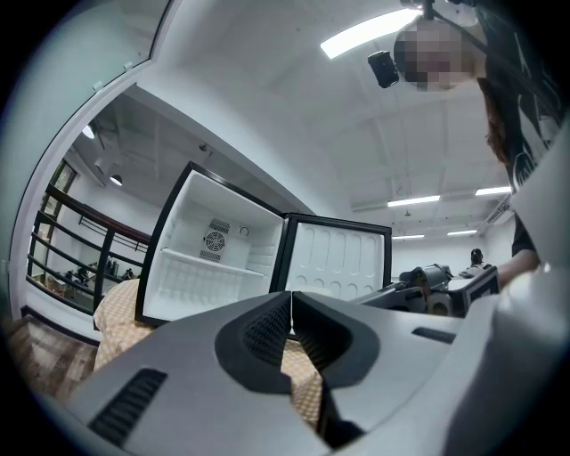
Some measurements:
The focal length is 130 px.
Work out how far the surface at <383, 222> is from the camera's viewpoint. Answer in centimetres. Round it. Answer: 446 centimetres.
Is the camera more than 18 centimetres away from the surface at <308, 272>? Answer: Yes.
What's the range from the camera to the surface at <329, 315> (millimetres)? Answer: 68 millimetres.
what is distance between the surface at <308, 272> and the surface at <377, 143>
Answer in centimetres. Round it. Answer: 316 centimetres.
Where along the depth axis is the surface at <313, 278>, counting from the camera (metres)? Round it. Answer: 0.44 metres.
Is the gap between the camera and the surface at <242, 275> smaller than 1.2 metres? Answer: Yes.
